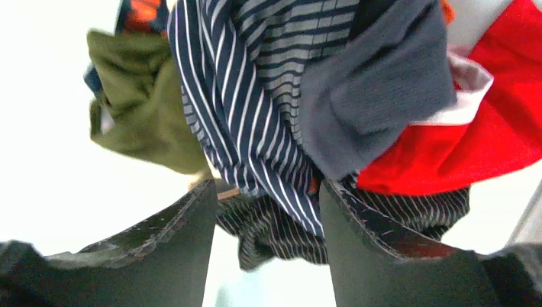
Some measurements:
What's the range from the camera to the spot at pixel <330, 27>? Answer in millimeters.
Approximately 141 millimeters.
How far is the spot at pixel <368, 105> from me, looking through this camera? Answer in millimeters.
170 millimeters.
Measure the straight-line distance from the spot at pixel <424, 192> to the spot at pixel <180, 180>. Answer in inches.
roughly 7.9 inches
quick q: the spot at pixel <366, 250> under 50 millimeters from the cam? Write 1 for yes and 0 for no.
0
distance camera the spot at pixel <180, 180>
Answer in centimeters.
Roughly 29.6 centimeters.
